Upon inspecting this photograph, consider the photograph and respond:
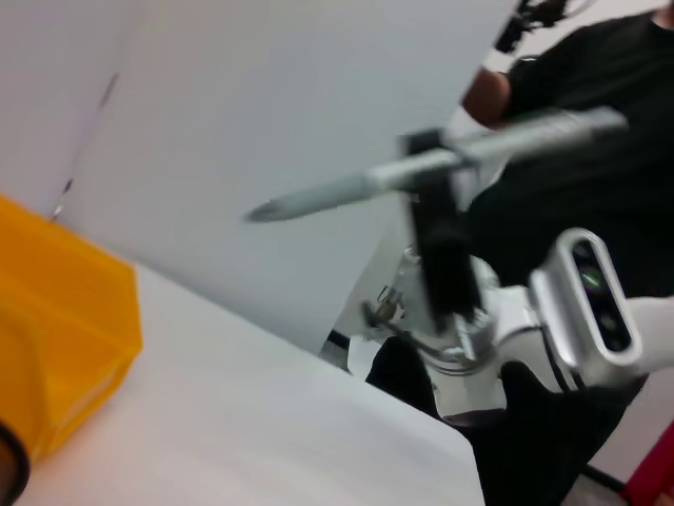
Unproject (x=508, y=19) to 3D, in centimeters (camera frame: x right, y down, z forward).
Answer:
(21.9, -28.9, 79.4)

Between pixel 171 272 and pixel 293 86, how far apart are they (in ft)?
0.986

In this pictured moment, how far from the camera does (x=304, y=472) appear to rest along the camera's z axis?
603 millimetres

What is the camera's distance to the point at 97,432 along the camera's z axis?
52.1 centimetres

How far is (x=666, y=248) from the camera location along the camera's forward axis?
0.866 meters

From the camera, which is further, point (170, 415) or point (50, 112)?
point (50, 112)

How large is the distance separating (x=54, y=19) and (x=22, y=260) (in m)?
0.249

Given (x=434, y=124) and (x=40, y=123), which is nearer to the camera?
(x=40, y=123)

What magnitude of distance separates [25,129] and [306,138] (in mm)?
325

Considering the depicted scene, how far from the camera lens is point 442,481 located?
70.9 centimetres

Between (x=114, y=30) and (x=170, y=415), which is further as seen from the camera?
(x=114, y=30)

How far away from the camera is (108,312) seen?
1.768 ft

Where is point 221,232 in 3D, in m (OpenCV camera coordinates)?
(-0.146, -0.031, 0.865)

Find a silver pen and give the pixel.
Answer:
(348, 191)

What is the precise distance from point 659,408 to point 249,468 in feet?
9.047

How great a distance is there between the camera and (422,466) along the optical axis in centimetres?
71.8

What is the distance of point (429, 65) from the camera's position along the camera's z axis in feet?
2.619

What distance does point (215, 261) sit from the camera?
0.875 metres
